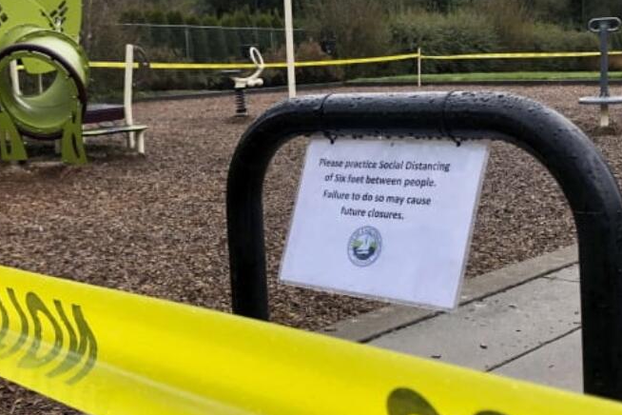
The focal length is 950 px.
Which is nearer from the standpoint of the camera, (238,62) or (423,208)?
(423,208)

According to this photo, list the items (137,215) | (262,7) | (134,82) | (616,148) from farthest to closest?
(262,7), (134,82), (616,148), (137,215)

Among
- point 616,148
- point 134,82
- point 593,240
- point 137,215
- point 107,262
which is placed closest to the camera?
point 593,240

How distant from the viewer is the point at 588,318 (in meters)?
2.02

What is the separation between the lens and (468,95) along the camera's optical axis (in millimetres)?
2110

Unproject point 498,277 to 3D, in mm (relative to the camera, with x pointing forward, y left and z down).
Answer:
(5423, -1059, 395)

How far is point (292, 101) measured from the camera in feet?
8.19

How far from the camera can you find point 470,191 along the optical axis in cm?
211

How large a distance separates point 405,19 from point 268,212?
80.4 ft

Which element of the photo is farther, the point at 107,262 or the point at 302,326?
the point at 107,262

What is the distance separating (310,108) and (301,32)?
1095 inches

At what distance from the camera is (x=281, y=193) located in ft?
27.7

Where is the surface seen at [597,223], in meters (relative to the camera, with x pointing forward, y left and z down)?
(1.94, -0.58, 0.03)

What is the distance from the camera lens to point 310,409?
6.00 ft

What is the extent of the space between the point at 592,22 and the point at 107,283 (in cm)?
875

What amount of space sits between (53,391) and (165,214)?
5.29 m

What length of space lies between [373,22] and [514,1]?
26.1 feet

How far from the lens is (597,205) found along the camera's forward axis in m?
1.94

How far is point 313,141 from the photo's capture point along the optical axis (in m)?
2.50

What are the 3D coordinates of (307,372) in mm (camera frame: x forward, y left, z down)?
(1843, 7, 320)

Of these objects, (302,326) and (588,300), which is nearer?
(588,300)

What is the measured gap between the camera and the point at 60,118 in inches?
398

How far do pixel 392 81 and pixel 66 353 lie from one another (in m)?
23.4
